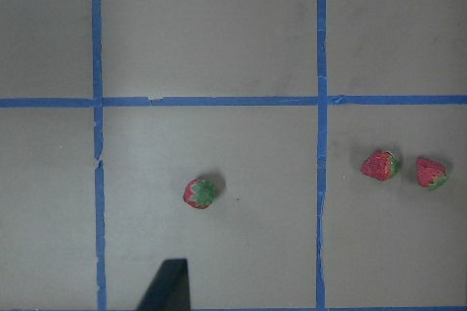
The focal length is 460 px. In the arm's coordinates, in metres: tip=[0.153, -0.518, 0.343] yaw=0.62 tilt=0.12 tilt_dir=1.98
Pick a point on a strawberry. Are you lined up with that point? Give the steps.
Strawberry: at (380, 167)
Going straight down, the gripper lands at: (297, 158)
Error right in the picture ≈ 0.085 m
Error up in the picture ≈ -0.008 m
Picture right, in the arm's axes = (cos(yaw), sin(yaw)) = (cos(0.62), sin(0.62)) = (0.814, 0.581)
Picture up, in the arm's axes = (-sin(yaw), cos(yaw)) = (-0.581, 0.814)
Move = error right * picture right + error up * picture up = 0.085 * (0.814, 0.581) + (-0.008) * (-0.581, 0.814) = (0.074, 0.043) m
New position = tip + move = (0.153, -0.518) + (0.074, 0.043) = (0.227, -0.475) m
Distance to move = sqrt(0.074^2 + 0.043^2) = 0.086 m
Lined up (within 0.02 m)? 0.086 >= 0.02, so no
